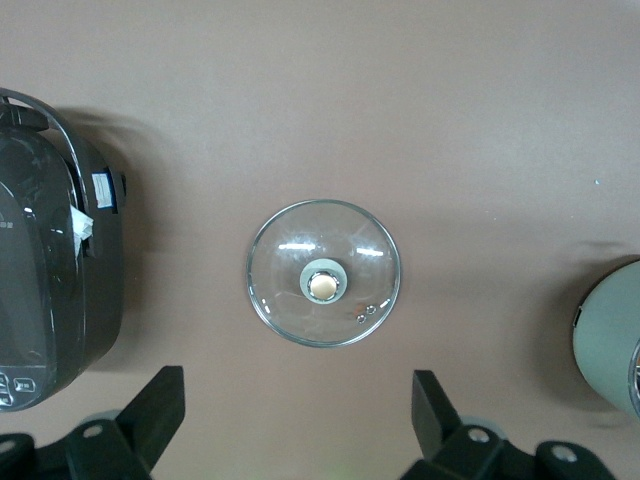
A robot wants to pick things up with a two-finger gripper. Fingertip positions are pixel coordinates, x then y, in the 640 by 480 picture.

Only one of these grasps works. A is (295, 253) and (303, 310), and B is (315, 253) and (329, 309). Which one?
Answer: B

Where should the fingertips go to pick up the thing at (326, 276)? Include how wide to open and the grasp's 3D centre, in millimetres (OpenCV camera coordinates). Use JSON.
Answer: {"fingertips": [[320, 252], [325, 309]], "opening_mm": 89, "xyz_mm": [0, 56, 581]}

